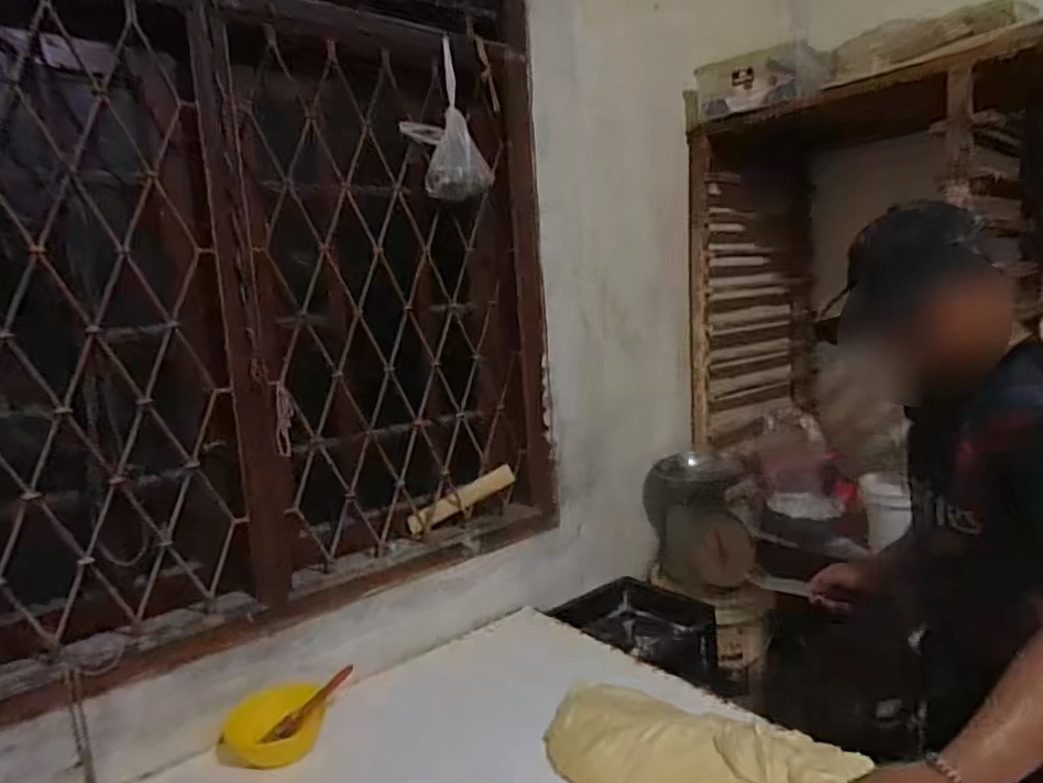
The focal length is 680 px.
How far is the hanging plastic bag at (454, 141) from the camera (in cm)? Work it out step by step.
Opposite edges: (441, 38), (491, 187)
Physical size ≈ 31.7 cm
Size in the image = √((491 - 441)² + (187 - 38)²) = 157 px
Distance = focal length · physical size / size in the image = 680 · 31.7 / 157 = 137.3 cm
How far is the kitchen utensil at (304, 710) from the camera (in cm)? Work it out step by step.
Opposite edges: (263, 742), (353, 666)
Physical size ≈ 19.9 cm
Size in the image = √((353 - 263)² + (742 - 666)²) = 118 px
Distance = focal length · physical size / size in the image = 680 · 19.9 / 118 = 114.7 cm
